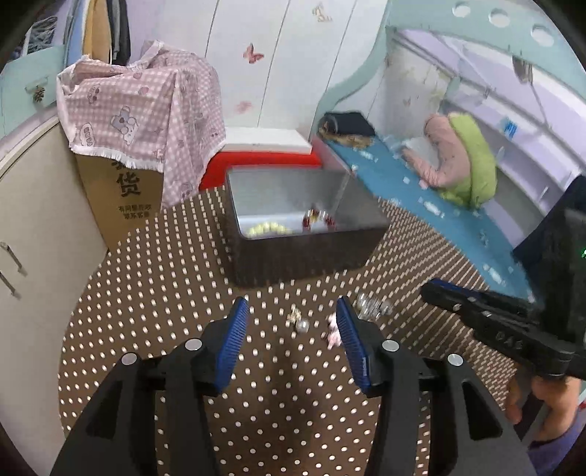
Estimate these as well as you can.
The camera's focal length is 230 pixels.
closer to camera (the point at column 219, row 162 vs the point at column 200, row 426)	The point at column 200, row 426
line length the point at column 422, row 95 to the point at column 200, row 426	2165 millimeters
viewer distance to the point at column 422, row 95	1411 millimeters
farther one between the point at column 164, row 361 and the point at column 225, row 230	The point at column 225, row 230
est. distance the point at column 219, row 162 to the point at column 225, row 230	1004 millimeters
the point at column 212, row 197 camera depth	282 millimeters
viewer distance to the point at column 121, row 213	736 millimeters
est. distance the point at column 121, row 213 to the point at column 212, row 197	753 millimeters
